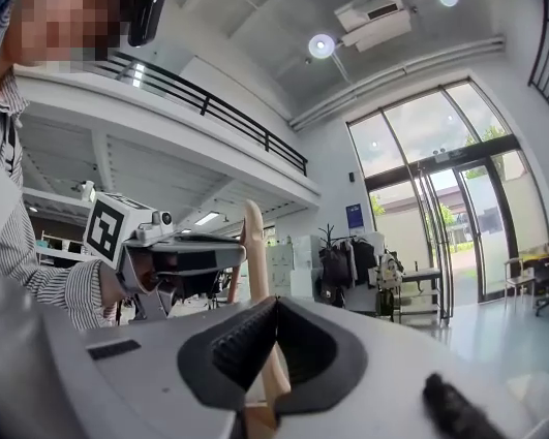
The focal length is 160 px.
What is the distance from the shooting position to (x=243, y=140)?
2.08 metres

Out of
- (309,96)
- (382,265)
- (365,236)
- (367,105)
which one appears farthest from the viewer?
(309,96)

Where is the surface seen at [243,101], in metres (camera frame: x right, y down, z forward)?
(-0.674, -2.532, 2.851)

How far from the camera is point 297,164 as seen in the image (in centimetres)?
368.9

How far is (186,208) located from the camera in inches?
150.49

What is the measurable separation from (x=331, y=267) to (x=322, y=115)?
12.170 feet

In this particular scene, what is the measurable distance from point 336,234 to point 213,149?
2697 mm

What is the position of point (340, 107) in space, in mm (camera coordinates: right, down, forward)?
(1655, -2820, 3250)

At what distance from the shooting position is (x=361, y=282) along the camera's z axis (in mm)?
2363

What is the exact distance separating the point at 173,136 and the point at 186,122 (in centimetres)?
24.3

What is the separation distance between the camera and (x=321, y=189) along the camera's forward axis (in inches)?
138.68

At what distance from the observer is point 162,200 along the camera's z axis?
330.0cm

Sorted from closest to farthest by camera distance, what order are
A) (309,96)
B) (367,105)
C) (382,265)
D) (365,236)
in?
(382,265) → (365,236) → (367,105) → (309,96)

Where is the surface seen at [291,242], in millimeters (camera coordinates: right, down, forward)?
(369, 508, 3433)

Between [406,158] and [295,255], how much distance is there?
3136 millimetres

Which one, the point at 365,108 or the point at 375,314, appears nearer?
the point at 375,314

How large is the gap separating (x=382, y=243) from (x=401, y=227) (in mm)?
674

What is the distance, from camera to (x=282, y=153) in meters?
3.41

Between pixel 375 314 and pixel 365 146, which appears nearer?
pixel 375 314

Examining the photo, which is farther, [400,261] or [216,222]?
[216,222]

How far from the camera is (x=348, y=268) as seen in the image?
2271 millimetres

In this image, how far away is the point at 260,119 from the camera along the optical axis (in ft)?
10.23

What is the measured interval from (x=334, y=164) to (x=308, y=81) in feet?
8.79
